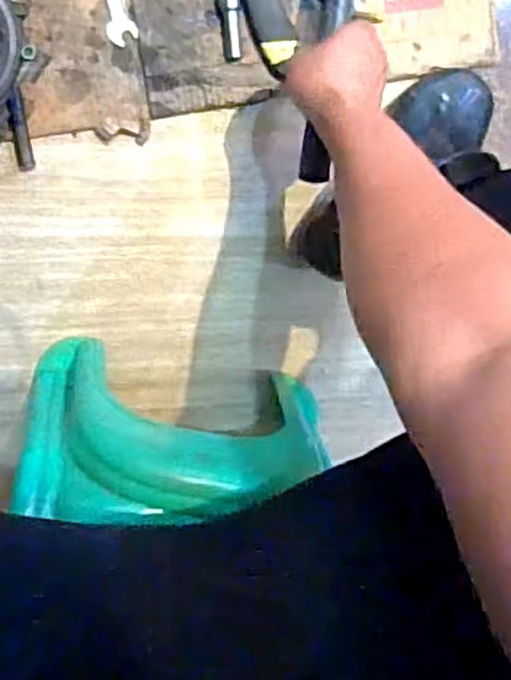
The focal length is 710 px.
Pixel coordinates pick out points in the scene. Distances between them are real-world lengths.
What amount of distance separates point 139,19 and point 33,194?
201 millimetres

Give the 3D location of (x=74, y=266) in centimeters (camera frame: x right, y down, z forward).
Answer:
(-17.9, -7.2, 69.0)

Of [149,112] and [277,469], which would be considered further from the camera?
[149,112]

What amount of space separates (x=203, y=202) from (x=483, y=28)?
336mm

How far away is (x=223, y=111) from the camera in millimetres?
672

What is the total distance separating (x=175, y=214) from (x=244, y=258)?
0.084 metres

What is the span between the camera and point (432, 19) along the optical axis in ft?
2.257

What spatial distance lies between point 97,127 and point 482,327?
43.8cm

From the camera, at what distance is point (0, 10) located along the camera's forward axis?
0.441m

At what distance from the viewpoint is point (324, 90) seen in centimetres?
50.3

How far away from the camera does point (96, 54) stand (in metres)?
0.634

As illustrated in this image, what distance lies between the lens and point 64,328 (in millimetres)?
702

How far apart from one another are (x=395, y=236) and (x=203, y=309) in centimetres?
34.6

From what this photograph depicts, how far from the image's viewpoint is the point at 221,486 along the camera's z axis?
0.529 metres

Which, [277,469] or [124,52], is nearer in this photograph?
[277,469]

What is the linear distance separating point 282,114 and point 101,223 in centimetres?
21.0

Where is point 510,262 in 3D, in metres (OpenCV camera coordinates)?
(0.129, -0.042, 0.378)

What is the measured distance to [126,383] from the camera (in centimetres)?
71.9

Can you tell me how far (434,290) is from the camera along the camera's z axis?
38.0cm

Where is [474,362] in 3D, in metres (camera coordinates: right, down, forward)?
(0.100, 0.008, 0.350)
